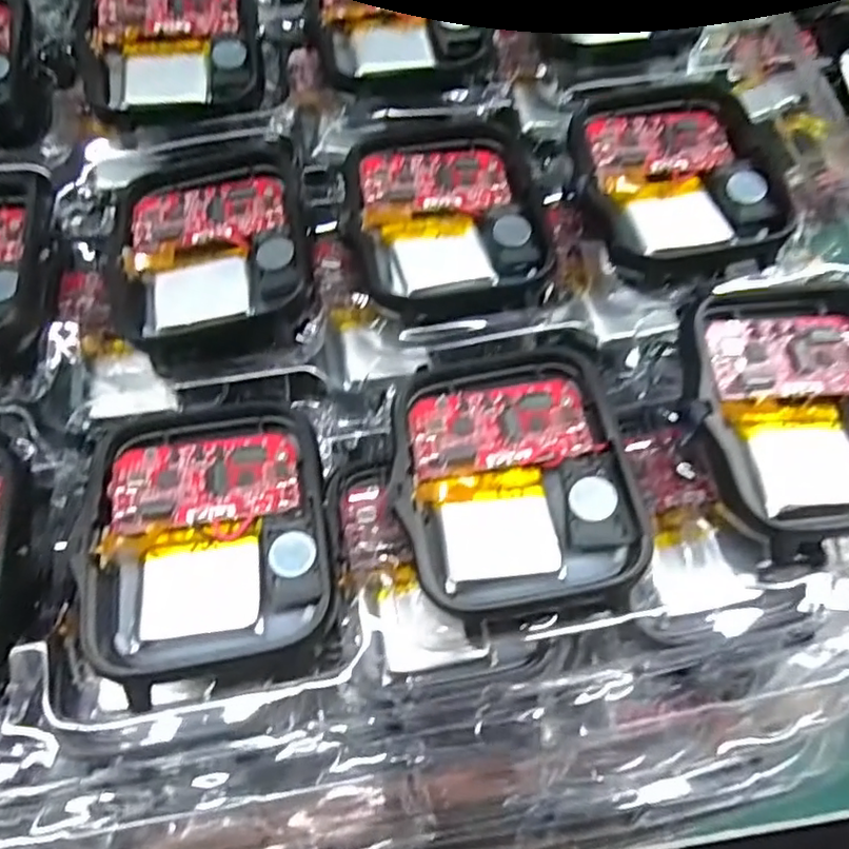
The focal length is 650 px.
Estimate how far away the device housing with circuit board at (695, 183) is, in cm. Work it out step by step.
Endpoints: (575, 199), (783, 157)
Physical size ≈ 4.3 cm
Size in the image = √((783 - 575)² + (199 - 157)²) = 212 px
Distance from the camera = focal length · physical size / size in the image = 650 · 4.3 / 212 = 13.2 cm
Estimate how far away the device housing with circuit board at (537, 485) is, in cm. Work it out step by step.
Endpoints: (520, 353), (520, 615)
Physical size ≈ 4.4 cm
Size in the image = 615 - 353 = 262 px
Distance from the camera = focal length · physical size / size in the image = 650 · 4.4 / 262 = 10.9 cm
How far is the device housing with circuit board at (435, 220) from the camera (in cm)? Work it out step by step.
Endpoints: (342, 228), (549, 229)
Physical size ≈ 4.1 cm
Size in the image = √((549 - 342)² + (229 - 228)²) = 207 px
Distance from the camera = focal length · physical size / size in the image = 650 · 4.1 / 207 = 12.9 cm
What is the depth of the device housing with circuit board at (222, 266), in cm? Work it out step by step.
Endpoints: (210, 158), (210, 357)
Physical size ≈ 3.9 cm
Size in the image = 357 - 158 = 199 px
Distance from the camera = focal length · physical size / size in the image = 650 · 3.9 / 199 = 12.7 cm
